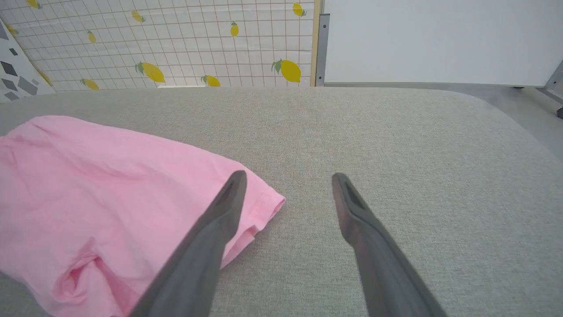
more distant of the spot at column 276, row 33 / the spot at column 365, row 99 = spot at column 276, row 33
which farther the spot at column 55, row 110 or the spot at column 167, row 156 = spot at column 55, row 110
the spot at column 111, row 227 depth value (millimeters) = 178
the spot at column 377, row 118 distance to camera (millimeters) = 322
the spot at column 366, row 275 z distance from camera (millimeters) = 68
